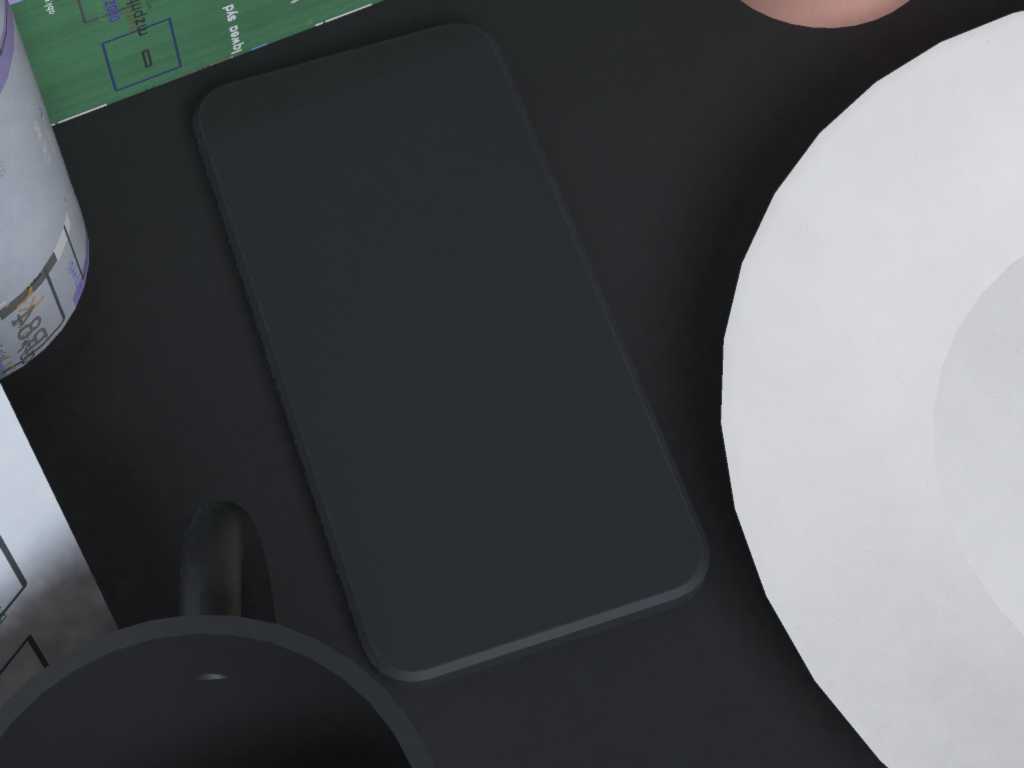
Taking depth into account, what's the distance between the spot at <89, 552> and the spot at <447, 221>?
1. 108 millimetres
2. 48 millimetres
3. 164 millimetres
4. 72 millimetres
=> 1.
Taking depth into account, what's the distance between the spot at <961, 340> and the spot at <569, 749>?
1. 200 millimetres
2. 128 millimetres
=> 2.
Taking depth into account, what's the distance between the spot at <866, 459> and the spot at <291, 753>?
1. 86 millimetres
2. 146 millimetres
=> 2.
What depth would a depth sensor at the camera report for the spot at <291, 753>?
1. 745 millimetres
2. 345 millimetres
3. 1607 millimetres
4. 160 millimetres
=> 2.
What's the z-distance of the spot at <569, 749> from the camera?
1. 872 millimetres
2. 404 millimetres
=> 2.
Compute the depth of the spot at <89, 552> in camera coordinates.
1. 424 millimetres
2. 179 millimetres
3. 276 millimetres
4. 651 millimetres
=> 1.
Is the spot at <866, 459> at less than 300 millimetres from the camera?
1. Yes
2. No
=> 2.
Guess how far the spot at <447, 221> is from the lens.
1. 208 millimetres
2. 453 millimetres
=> 2.
